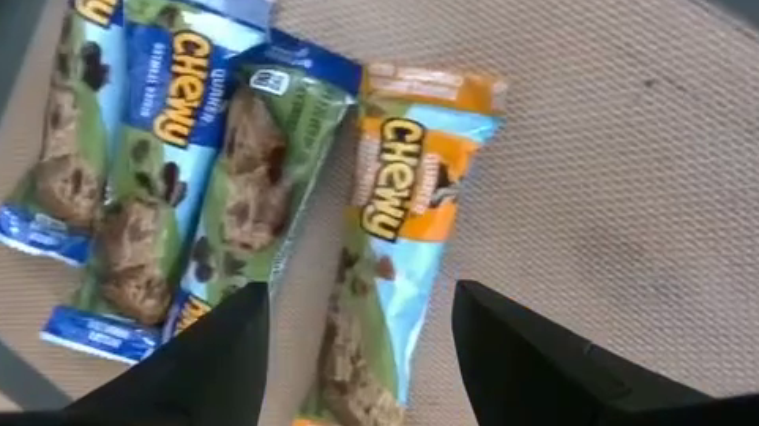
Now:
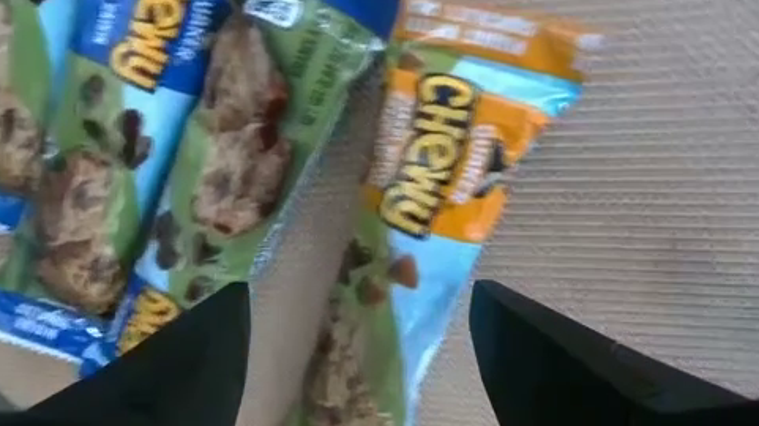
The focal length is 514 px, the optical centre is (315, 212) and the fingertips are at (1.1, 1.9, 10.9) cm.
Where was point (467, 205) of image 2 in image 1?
[426, 214]
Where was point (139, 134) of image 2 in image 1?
[177, 180]
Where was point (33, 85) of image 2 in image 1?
[95, 150]
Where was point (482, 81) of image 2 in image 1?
[427, 121]
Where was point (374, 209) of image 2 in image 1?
[358, 222]
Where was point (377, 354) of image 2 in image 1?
[371, 334]
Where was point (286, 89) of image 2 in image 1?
[284, 139]
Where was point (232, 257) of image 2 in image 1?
[254, 269]
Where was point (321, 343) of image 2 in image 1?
[328, 331]
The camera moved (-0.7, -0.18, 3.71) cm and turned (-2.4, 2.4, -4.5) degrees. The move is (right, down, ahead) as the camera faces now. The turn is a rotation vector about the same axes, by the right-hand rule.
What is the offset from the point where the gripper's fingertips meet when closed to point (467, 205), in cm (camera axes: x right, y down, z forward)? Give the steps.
In image 1: (426, 214)
Lens distortion: small
Corrected for the turn = (426, 214) rotated by (2.4, -2.4, 4.5) degrees = (404, 200)
Parallax in x = 404 − 467 = -63 px
Pixels from centre = 404 − 315 = 89 px
Depth = (focal length × move right − pixels from centre × move ahead) / parallax = (514 × (-0.7) − 89 × 3.71) / (-63) = (-359.8 − 330.19) / (-63) = -689.99 / (-63) = 11.0 cm
Right of the camera = (x − centre x) × depth / focal length = (467 − 315) × 11.0 / 514 = 3.3 cm
Down from the camera = (y − centre y) × depth / focal length = (205 − 212) × 11.0 / 514 = -0.1 cm
From the fingertips = (right, down, depth) − fingertips = (3.3, -0.1, 11.0) − (1.1, 1.9, 10.9) = (2.2, -2.0, 0.1) cm
Between the fingers? no
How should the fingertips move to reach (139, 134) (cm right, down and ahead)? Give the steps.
In image 1: (177, 180)
Lens distortion: small
Corrected for the turn = (177, 180) rotated by (2.4, -2.4, 4.5) degrees = (157, 146)
Parallax in x = 157 − 139 = 18 px
Pixels from centre = 157 − 315 = -158 px
Depth = (focal length × move right − pixels from centre × move ahead) / parallax = (514 × (-0.7) − (-158) × 3.71) / 18 = (-359.8 − (-586.18)) / 18 = 226.38 / 18 = 12.6 cm
Right of the camera = (x − centre x) × depth / focal length = (139 − 315) × 12.6 / 514 = -4.3 cm
Down from the camera = (y − centre y) × depth / focal length = (134 − 212) × 12.6 / 514 = -1.9 cm
From the fingertips = (right, down, depth) − fingertips = (-4.3, -1.9, 12.6) − (1.1, 1.9, 10.9) = (-5.4, -3.8, 1.7) cm
Between the fingers? no
